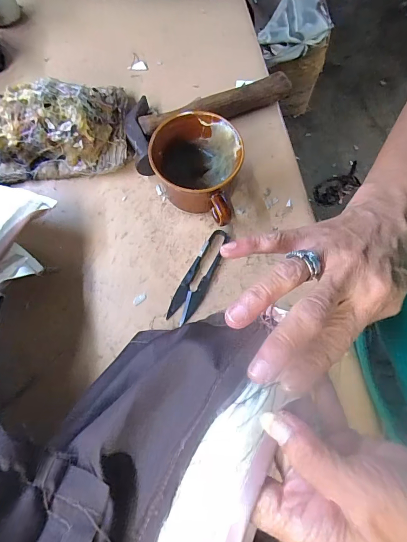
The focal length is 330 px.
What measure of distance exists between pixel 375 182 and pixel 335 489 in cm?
18.6

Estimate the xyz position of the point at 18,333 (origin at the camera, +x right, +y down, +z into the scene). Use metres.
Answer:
(-0.168, 0.053, 0.325)

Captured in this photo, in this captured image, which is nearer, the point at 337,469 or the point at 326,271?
the point at 337,469

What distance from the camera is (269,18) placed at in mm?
961

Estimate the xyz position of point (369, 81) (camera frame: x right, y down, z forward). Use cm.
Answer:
(74.4, -85.7, 134.4)

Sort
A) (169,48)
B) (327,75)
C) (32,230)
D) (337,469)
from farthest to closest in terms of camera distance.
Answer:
(327,75), (169,48), (32,230), (337,469)

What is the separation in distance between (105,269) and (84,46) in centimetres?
30.9

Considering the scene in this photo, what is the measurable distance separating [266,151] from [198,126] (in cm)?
9.0

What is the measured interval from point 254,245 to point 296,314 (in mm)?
52

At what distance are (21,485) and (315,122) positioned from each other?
140.4cm

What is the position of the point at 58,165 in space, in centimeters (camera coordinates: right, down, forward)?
(-15.5, -11.8, 35.3)

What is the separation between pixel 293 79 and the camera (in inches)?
39.86

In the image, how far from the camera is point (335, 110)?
128.7 centimetres

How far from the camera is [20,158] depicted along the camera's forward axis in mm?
350

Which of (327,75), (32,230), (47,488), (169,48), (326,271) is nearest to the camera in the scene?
(326,271)

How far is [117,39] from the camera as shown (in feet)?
1.342

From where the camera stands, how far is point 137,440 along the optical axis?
21.6 cm

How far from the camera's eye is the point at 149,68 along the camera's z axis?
1.323ft

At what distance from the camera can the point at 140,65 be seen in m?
0.399

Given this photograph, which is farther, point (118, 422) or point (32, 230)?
point (32, 230)

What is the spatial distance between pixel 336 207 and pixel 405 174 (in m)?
1.014

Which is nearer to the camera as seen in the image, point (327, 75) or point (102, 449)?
point (102, 449)

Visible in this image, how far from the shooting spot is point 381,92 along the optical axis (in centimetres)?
132.1
